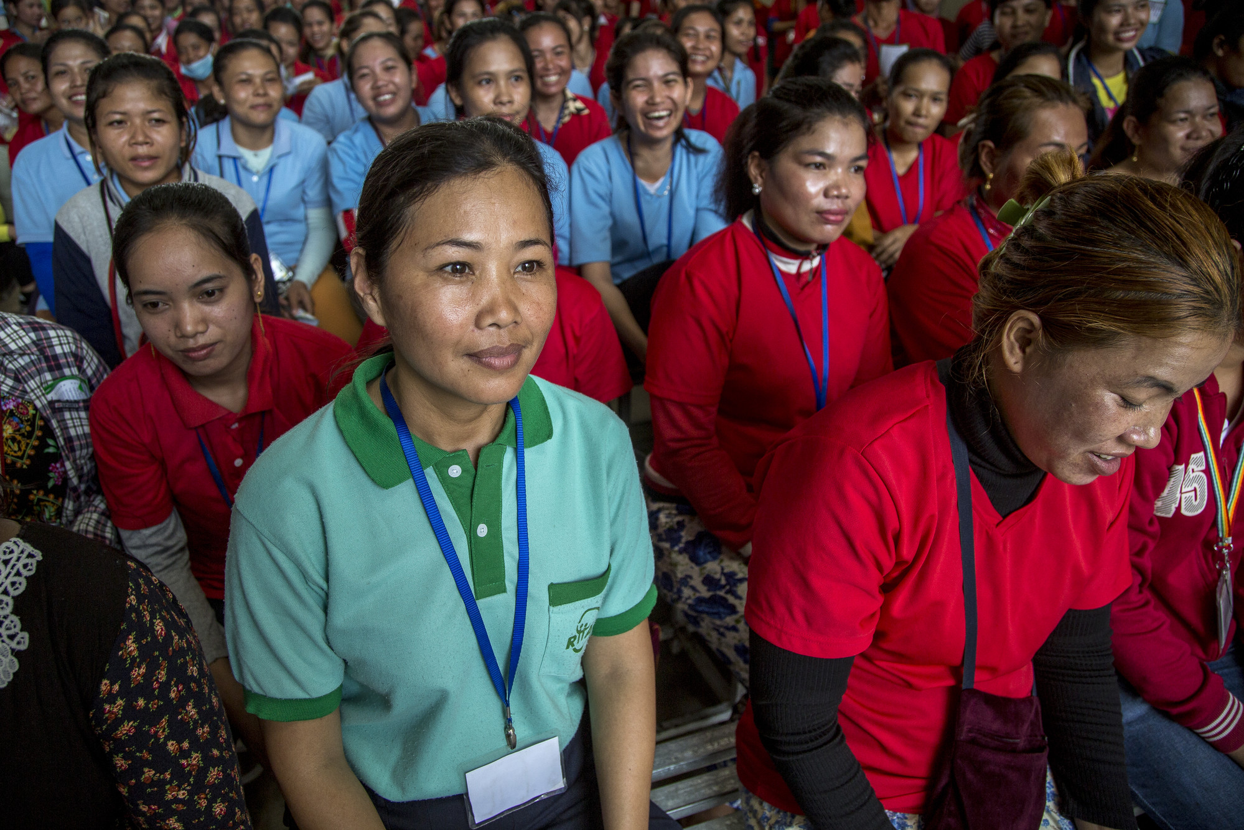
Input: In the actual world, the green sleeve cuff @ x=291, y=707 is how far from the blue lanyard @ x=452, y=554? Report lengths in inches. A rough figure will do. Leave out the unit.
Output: 8
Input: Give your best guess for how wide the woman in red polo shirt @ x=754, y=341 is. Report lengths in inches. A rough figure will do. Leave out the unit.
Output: 16
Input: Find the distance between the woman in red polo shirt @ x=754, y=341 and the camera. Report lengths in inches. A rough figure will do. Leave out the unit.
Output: 64
